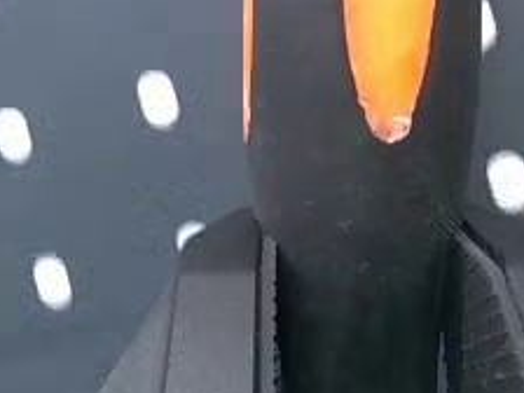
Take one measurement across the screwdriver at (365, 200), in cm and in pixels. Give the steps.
True size ~ 1.9 cm
Endpoints: (253, 200), (459, 200)
Apparent size = 459 - 253 = 206 px
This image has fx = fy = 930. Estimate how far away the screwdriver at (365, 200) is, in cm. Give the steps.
Distance from the camera = focal length * true size / apparent size = 930 * 1.9 / 206 = 8.6 cm
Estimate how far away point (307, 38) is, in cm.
8.1
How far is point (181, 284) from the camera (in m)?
0.08
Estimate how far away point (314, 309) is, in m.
0.08
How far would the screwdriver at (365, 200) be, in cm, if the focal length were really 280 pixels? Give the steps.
Distance from the camera = focal length * true size / apparent size = 280 * 1.9 / 206 = 2.6 cm
